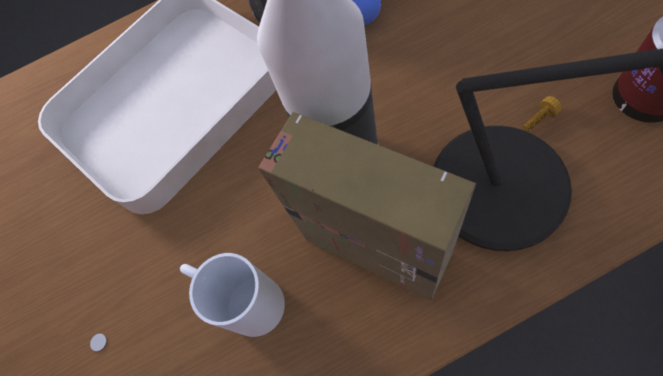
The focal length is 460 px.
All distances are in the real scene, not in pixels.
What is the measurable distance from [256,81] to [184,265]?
0.852ft

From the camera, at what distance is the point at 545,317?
4.265 ft

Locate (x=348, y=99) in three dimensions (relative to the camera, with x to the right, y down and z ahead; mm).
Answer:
(15, -77, 403)

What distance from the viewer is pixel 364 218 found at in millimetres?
348

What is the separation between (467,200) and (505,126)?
0.857 ft

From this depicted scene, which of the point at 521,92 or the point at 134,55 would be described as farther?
the point at 134,55

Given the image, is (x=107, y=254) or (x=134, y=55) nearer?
(x=107, y=254)

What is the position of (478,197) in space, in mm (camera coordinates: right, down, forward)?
(166, 10, 524)

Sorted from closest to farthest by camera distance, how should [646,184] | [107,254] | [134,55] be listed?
[646,184], [107,254], [134,55]

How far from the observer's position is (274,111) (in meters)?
0.63

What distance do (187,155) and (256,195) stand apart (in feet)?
0.32

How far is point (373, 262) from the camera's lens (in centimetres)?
47.7

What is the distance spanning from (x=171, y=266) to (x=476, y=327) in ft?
1.18

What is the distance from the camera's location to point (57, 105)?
0.65 m

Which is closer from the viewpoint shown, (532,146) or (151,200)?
(532,146)

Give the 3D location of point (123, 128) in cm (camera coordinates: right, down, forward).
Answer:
(-29.3, -8.3, 65.4)

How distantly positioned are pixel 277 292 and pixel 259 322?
43 millimetres

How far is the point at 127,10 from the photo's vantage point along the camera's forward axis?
2.03 meters

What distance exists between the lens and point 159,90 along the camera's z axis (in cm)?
67.2

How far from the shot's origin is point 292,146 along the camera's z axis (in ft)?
1.23

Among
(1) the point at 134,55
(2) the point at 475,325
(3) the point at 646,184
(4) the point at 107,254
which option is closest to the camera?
(2) the point at 475,325

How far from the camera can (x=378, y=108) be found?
24.00 inches

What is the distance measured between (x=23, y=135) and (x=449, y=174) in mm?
637
